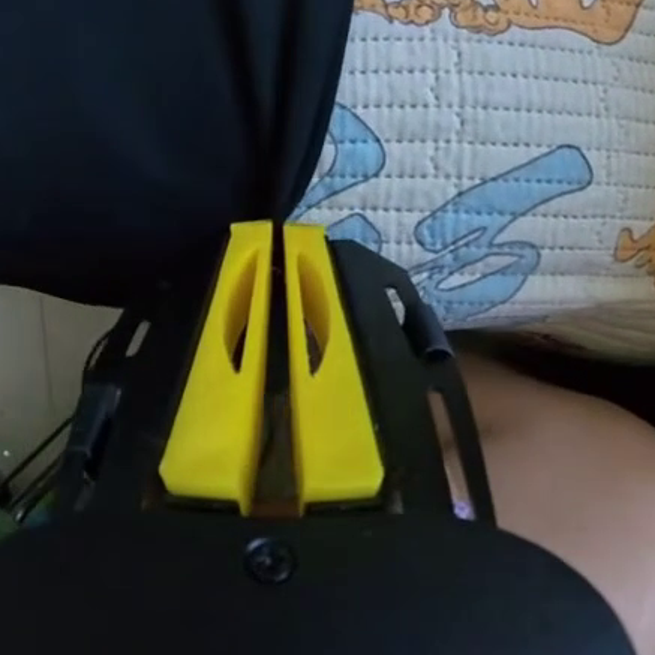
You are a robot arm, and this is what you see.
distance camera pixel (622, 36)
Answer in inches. Close to 5 in.
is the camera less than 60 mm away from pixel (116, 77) No.
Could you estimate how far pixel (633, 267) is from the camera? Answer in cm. 15 cm from the camera.
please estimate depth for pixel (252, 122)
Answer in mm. 137 mm, roughly.
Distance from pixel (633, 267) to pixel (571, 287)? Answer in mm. Approximately 29 mm.
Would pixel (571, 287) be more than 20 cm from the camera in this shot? No.
